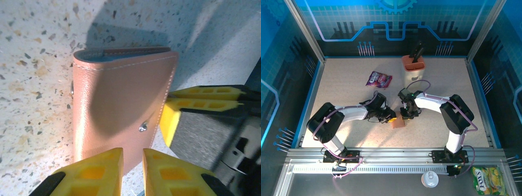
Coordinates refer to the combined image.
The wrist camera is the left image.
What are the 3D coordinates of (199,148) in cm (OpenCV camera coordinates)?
(4.8, 3.5, 10.9)

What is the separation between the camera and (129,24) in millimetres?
87

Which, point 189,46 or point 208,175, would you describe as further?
point 189,46

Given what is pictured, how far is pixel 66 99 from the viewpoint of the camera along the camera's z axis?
0.083m

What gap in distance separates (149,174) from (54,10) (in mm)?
74

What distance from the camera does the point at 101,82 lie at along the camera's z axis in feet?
0.236

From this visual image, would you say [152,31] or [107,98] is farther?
[152,31]

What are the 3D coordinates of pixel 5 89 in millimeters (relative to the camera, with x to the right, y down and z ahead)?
(-49, -3, 61)

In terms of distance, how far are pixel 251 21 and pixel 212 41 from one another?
127 millimetres

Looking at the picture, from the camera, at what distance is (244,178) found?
0.328ft

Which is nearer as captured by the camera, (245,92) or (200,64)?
(245,92)

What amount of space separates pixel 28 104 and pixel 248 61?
452mm

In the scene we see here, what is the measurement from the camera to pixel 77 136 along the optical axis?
0.281 feet

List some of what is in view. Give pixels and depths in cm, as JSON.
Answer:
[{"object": "brown leather-look wallet", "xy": [122, 94], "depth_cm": 8.6}]

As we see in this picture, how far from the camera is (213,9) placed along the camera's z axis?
14.3 cm

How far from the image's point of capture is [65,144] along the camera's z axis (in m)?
0.096

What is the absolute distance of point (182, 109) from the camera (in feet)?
0.365

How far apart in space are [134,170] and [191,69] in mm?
136
